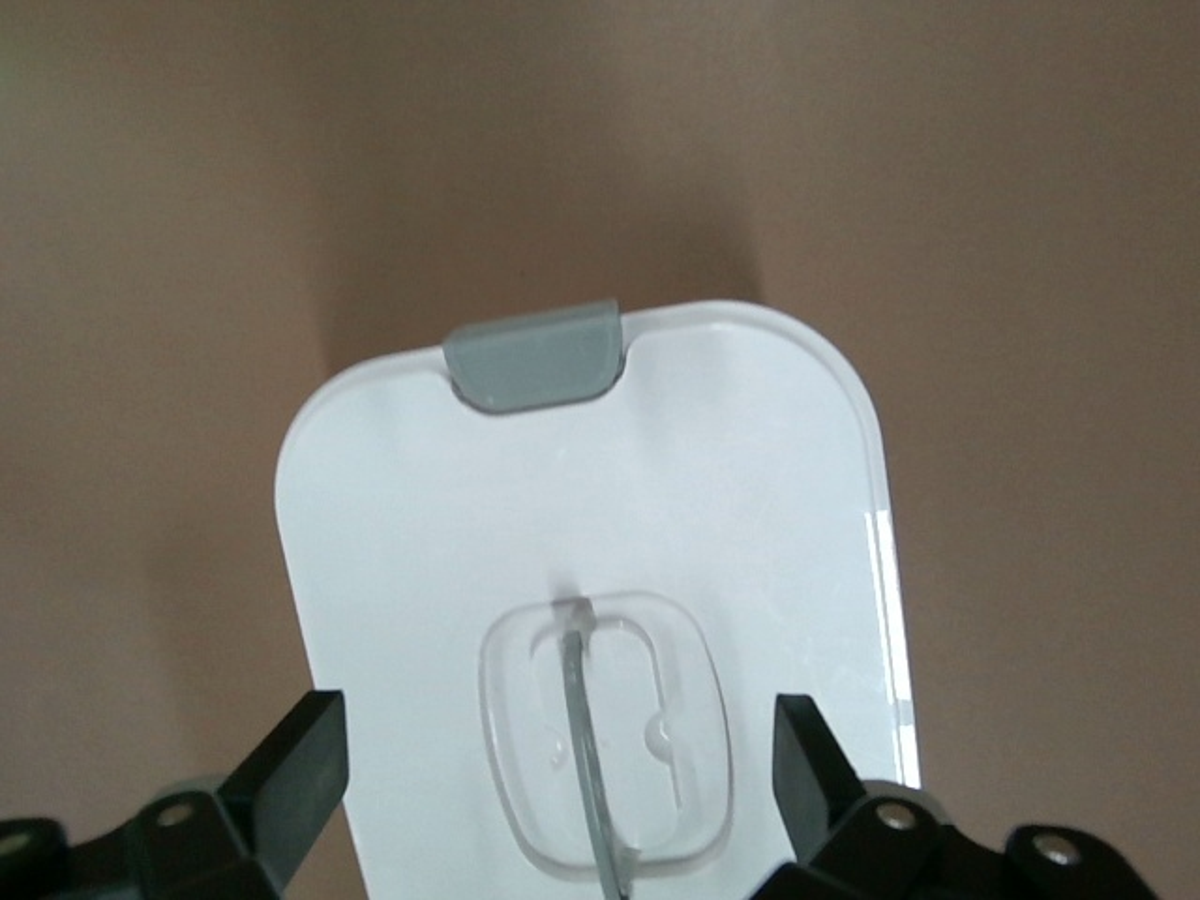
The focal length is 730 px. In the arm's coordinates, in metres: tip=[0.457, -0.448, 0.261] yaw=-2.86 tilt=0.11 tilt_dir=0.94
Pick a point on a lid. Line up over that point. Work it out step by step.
Lid: at (597, 533)
Going straight down, the gripper lands at: (605, 577)
Gap right in the image ≈ -0.003 m
Gap up in the image ≈ 0.018 m
Image right, in the arm's axes = (cos(yaw), sin(yaw)) = (cos(-2.86), sin(-2.86)) = (-0.961, -0.278)
Image up, in the arm's axes = (-sin(yaw), cos(yaw)) = (0.278, -0.961)
Move = gap right * image right + gap up * image up = -0.003 * (-0.961, -0.278) + 0.018 * (0.278, -0.961) = (0.008, -0.016) m
New position = tip + move = (0.457, -0.448) + (0.008, -0.016) = (0.465, -0.464) m
Distance to move = sqrt(0.008^2 + (-0.016)^2) = 0.018 m
Lined up already (within 0.02 m)? 0.018 < 0.02, so yes
